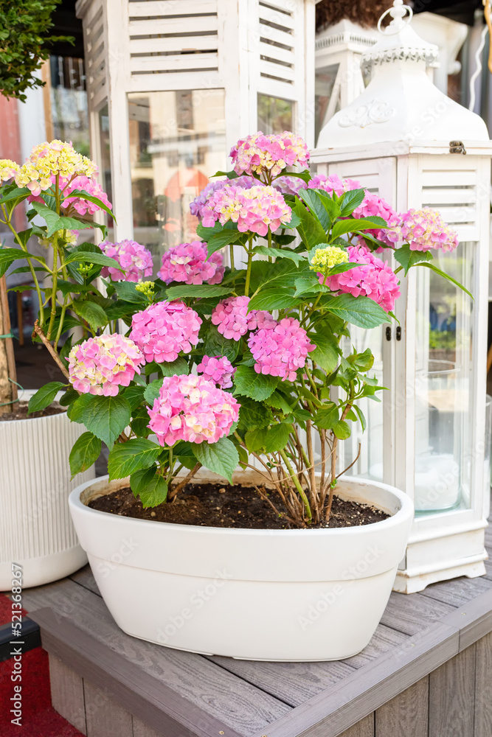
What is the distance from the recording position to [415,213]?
1375 millimetres

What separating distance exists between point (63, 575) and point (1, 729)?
389 millimetres

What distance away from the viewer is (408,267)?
1376 millimetres

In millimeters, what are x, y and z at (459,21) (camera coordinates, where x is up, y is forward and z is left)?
(1513, 2934, -930)

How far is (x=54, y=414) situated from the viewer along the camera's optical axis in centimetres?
171

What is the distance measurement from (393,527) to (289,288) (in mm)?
487

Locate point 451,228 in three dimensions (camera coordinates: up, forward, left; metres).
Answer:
(0.31, 1.47, -0.45)

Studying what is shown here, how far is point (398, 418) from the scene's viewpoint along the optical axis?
5.37 ft

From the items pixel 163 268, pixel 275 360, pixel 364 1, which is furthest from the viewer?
pixel 364 1

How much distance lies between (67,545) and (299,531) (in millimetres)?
756

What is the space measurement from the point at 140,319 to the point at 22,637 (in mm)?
809

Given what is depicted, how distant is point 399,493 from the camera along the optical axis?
1440mm

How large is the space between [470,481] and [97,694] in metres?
1.03

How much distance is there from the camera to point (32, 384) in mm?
3764

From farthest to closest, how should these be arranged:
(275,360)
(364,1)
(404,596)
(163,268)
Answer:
1. (364,1)
2. (404,596)
3. (163,268)
4. (275,360)

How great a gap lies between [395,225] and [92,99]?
4.33ft

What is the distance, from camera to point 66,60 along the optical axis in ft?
14.4

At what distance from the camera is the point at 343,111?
1.71 m

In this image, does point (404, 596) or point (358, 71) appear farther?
point (358, 71)

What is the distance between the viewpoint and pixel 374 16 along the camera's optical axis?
7.34ft

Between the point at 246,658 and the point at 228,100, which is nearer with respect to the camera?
the point at 246,658

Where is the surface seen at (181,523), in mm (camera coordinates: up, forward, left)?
(-311, 1350, 130)
